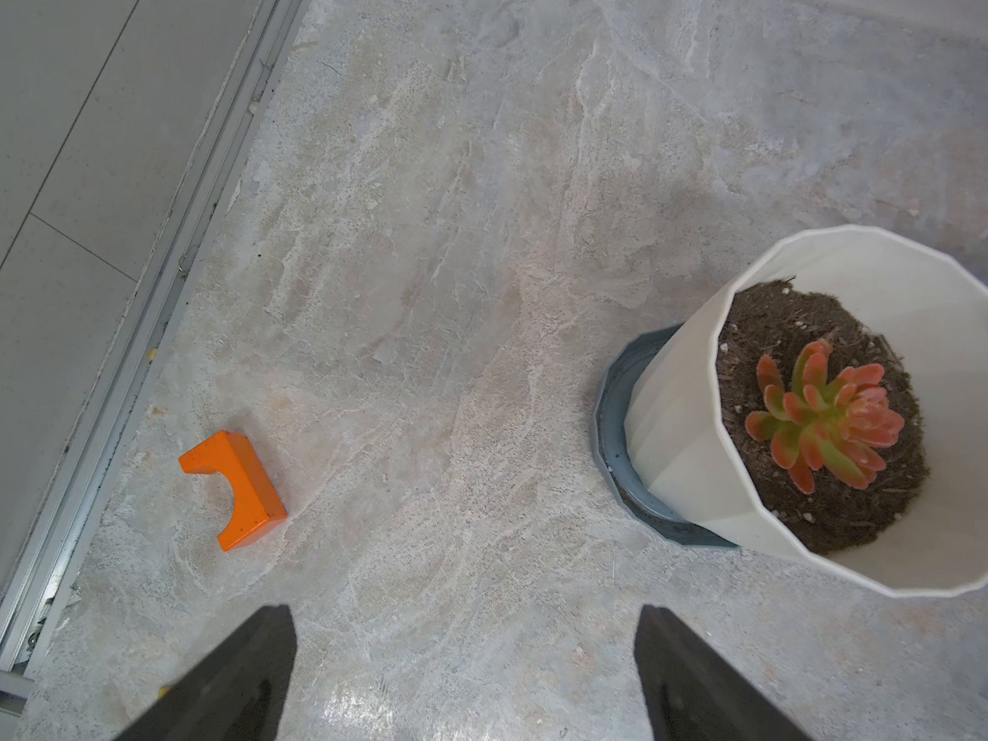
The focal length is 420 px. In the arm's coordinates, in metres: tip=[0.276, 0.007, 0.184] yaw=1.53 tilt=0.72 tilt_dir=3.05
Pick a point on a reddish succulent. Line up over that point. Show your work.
Reddish succulent: pixel (824, 422)
Spot straight below the gripper: (454, 541)
Gap right in the image ≈ 0.165 m
Gap up in the image ≈ 0.055 m
Image right, in the arm's axes = (cos(yaw), sin(yaw)) = (cos(1.53), sin(1.53)) = (0.041, 0.999)
Image up, in the arm's axes = (-sin(yaw), cos(yaw)) = (-0.999, 0.041)
Move = gap right × image right + gap up × image up = 0.165 × (0.041, 0.999) + 0.055 × (-0.999, 0.041) = (-0.048, 0.167) m
Goal = tip + move = (0.276, 0.007) + (-0.048, 0.167) = (0.228, 0.174) m
Distance to move = √((-0.048)² + 0.167²) = 0.174 m
Already lined up (within 0.02 m)? 0.174 ≥ 0.02, so no
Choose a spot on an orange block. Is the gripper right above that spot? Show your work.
Orange block: pixel (225, 454)
Spot straight below the gripper: (454, 541)
Gap right in the image ≈ -0.136 m
Gap up in the image ≈ 0.049 m
Image right, in the arm's axes = (cos(yaw), sin(yaw)) = (cos(1.53), sin(1.53)) = (0.041, 0.999)
Image up, in the arm's axes = (-sin(yaw), cos(yaw)) = (-0.999, 0.041)
Move = gap right × image right + gap up × image up = -0.136 × (0.041, 0.999) + 0.049 × (-0.999, 0.041) = (-0.055, -0.134) m
Goal = tip + move = (0.276, 0.007) + (-0.055, -0.134) = (0.221, -0.127) m
Distance to move = √((-0.055)² + (-0.134)²) = 0.145 m
Lined up (within 0.02 m)? 0.145 ≥ 0.02, so no
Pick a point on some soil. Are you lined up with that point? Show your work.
Soil: pixel (778, 318)
Spot straight below the gripper: (454, 541)
Gap right in the image ≈ 0.166 m
Gap up in the image ≈ 0.108 m
Image right, in the arm's axes = (cos(yaw), sin(yaw)) = (cos(1.53), sin(1.53)) = (0.041, 0.999)
Image up, in the arm's axes = (-sin(yaw), cos(yaw)) = (-0.999, 0.041)
Move = gap right × image right + gap up × image up = 0.166 × (0.041, 0.999) + 0.108 × (-0.999, 0.041) = (-0.101, 0.170) m
Goal = tip + move = (0.276, 0.007) + (-0.101, 0.170) = (0.175, 0.177) m
Distance to move = √((-0.101)² + 0.170²) = 0.198 m
Lined up (within 0.02 m)? 0.198 ≥ 0.02, so no
